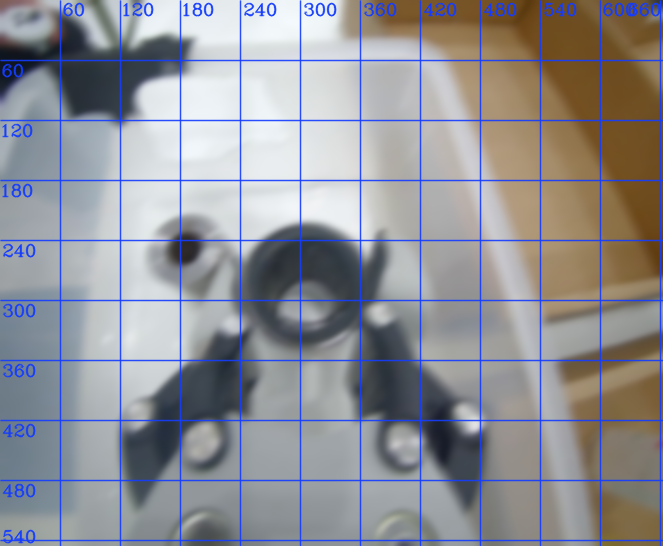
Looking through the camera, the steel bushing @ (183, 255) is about fourteen centimetres away.
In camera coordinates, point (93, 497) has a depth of fourteen centimetres.
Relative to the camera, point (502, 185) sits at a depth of twenty-one centimetres.
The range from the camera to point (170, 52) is ten centimetres.
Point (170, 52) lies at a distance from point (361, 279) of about thirteen centimetres.
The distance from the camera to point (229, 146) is fifteen centimetres.
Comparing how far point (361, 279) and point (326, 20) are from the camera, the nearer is point (361, 279).
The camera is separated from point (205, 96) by twelve centimetres.
